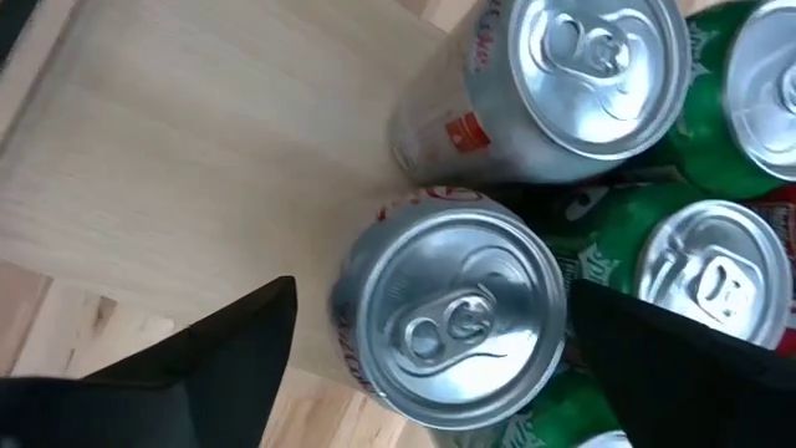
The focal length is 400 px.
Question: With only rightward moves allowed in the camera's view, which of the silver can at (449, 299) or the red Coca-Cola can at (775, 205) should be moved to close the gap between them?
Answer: the silver can

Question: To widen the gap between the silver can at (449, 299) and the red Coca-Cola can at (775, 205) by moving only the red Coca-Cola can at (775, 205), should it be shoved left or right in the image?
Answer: right

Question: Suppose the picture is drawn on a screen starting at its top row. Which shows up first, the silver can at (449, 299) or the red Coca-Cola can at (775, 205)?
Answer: the red Coca-Cola can

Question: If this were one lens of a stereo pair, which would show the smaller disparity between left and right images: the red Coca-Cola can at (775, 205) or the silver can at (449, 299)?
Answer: the red Coca-Cola can

